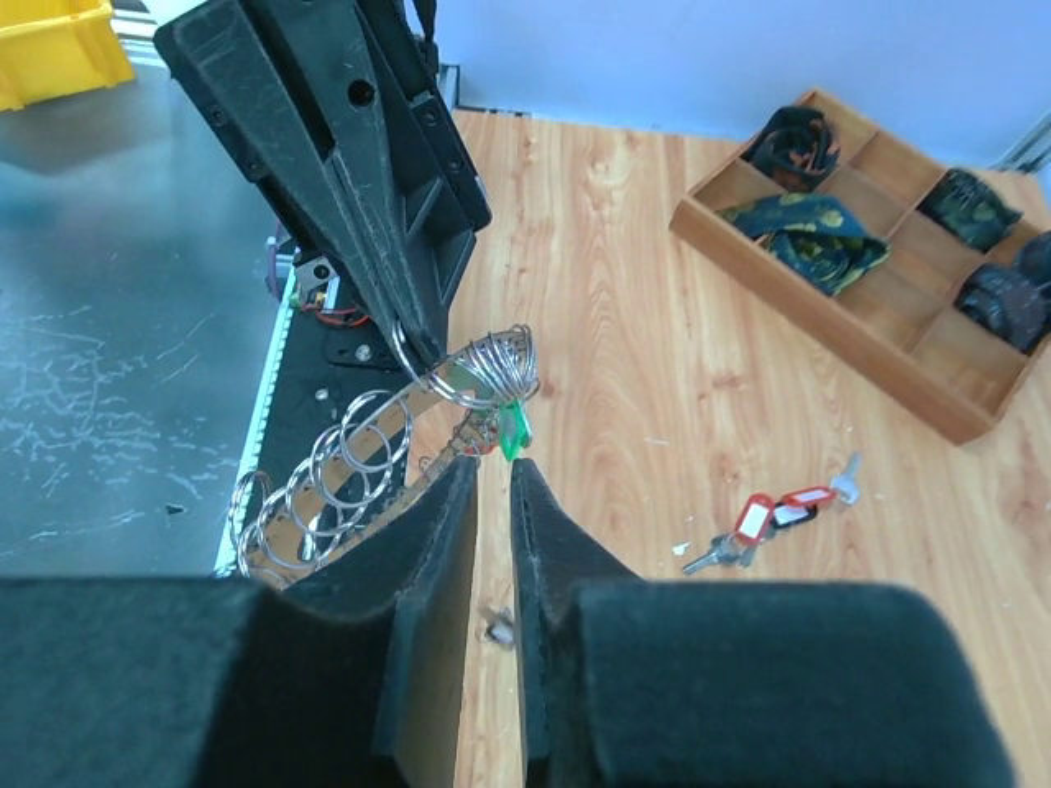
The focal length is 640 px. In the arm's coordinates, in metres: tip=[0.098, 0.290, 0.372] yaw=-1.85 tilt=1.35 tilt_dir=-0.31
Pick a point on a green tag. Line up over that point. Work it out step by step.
Green tag: at (513, 417)
Going straight down, the gripper lands at: (445, 645)
Offset right in the image ≈ 0.008 m
Offset up in the image ≈ 0.028 m
Image right, in the arm's axes = (cos(yaw), sin(yaw)) = (cos(-1.85), sin(-1.85)) = (-0.276, -0.961)
Image up, in the arm's axes = (-sin(yaw), cos(yaw)) = (0.961, -0.276)
Move = offset right × image right + offset up × image up = 0.008 × (-0.276, -0.961) + 0.028 × (0.961, -0.276) = (0.025, -0.015) m
Target = tip + move = (0.098, 0.290) + (0.025, -0.015) = (0.123, 0.275) m
Distance to move = √(0.025² + (-0.015)²) = 0.029 m
Lined up before the move (within 0.02 m)? 0.029 ≥ 0.02, so no
